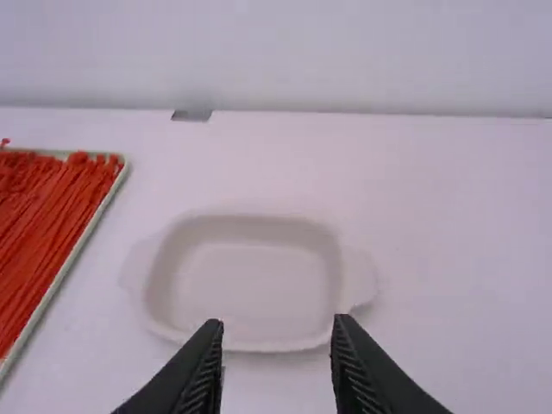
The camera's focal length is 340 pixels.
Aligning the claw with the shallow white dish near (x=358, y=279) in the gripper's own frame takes 7.6 cm to the right and 12.9 cm down.
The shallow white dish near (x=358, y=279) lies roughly 24.5 cm from the fingertips.
